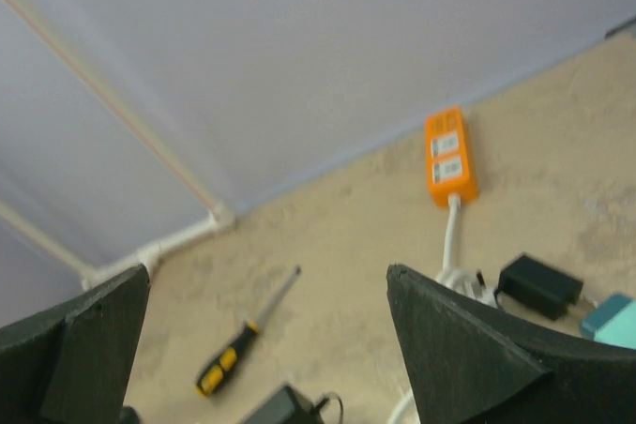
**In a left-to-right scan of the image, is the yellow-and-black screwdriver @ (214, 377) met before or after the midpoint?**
Before

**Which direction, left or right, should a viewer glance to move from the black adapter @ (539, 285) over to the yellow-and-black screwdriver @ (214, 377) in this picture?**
Left

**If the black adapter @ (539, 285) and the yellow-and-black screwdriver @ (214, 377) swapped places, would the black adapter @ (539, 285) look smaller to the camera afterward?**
Yes

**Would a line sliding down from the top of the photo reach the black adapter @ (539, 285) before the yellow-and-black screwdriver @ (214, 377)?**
Yes

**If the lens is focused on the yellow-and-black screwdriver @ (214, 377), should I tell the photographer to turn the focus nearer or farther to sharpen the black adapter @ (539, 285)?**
Nearer

